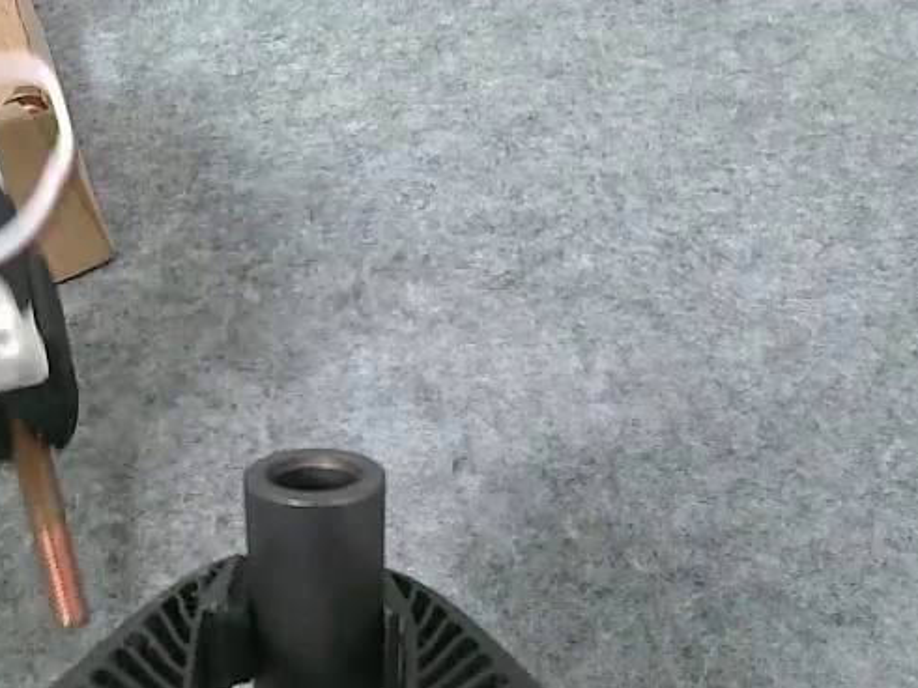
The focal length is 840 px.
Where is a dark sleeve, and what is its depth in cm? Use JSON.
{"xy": [315, 533], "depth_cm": 11.3}
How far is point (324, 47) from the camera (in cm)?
33.4
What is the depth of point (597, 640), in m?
0.224
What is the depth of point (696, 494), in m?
0.239
